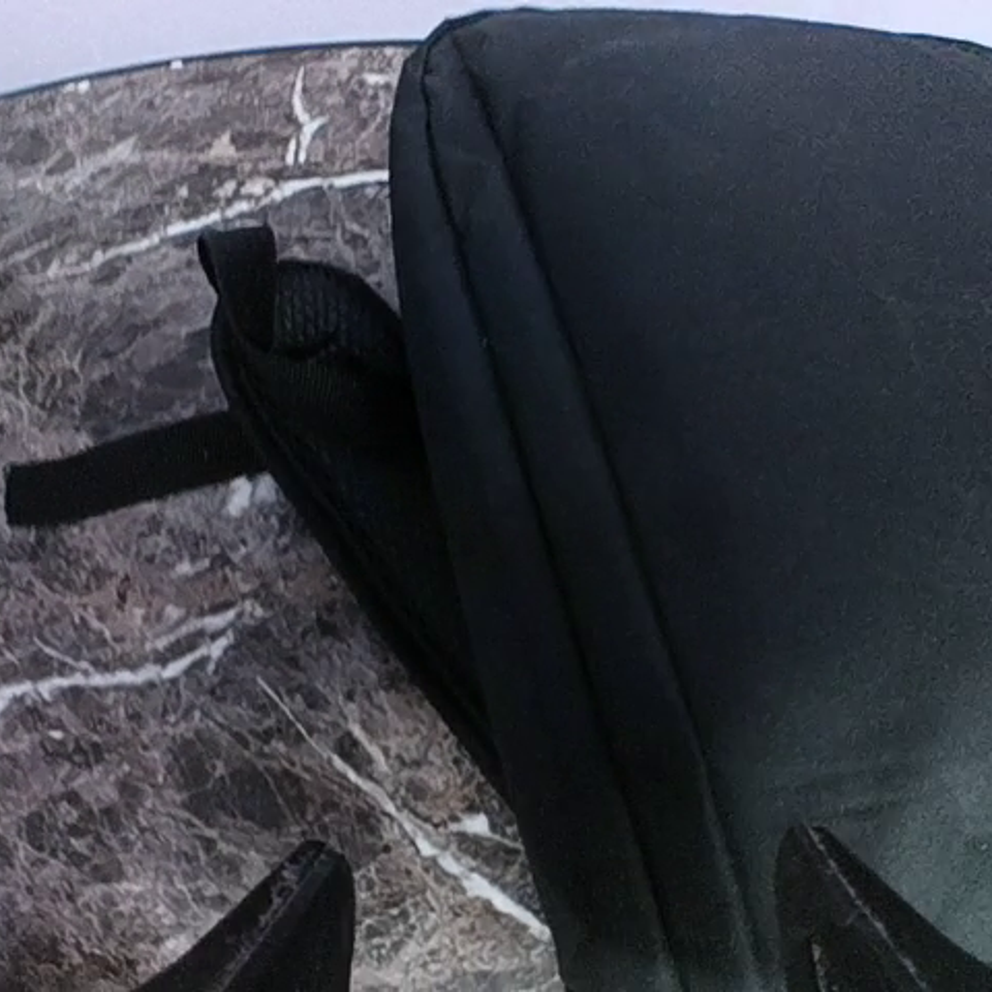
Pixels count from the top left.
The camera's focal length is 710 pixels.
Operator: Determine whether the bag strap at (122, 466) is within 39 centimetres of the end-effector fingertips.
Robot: yes
